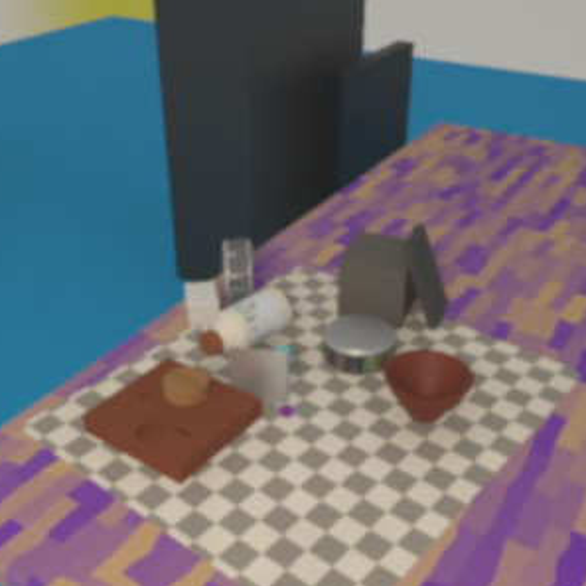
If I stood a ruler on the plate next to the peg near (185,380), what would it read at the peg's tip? roughly 0.6 inches
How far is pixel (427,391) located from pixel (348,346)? roughly 4.0 inches
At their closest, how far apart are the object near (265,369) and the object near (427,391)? roughly 3.9 inches
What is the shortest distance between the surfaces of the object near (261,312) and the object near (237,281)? roughly 0.5 inches
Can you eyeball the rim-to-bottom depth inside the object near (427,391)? roughly 1.6 inches
